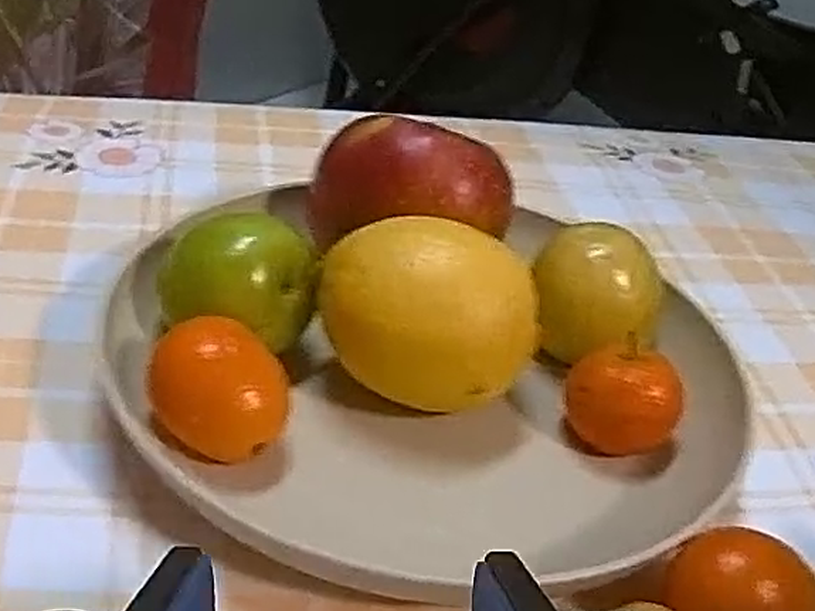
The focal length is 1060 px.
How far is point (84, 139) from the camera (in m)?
0.460
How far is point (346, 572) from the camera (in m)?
0.239
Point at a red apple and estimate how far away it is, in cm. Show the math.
Pixel: (386, 166)
Opposite edges: (311, 185), (508, 171)
Apparent span = sqrt((508 - 311)^2 + (185 - 171)^2) = 197 px
Actual span ≈ 6.5 cm
Distance from the camera = focal length * actual span / apparent span = 1060 * 6.5 / 197 = 35.0 cm
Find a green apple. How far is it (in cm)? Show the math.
Pixel: (253, 268)
Opposite edges: (166, 255), (315, 294)
Apparent span = sqrt((315 - 166)^2 + (294 - 255)^2) = 154 px
Actual span ≈ 4.6 cm
Distance from the camera = focal length * actual span / apparent span = 1060 * 4.6 / 154 = 31.7 cm
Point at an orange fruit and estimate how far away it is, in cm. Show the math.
Pixel: (213, 377)
Opposite edges: (162, 335), (270, 443)
Apparent span = sqrt((270 - 162)^2 + (443 - 335)^2) = 153 px
Actual span ≈ 4.1 cm
Distance from the camera = focal length * actual span / apparent span = 1060 * 4.1 / 153 = 28.4 cm
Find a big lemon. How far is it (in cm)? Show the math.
Pixel: (425, 306)
Opposite edges: (319, 314), (536, 314)
Apparent span = 536 - 319 = 217 px
Actual span ≈ 6.1 cm
Distance from the camera = focal length * actual span / apparent span = 1060 * 6.1 / 217 = 29.8 cm
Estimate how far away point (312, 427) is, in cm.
30.8
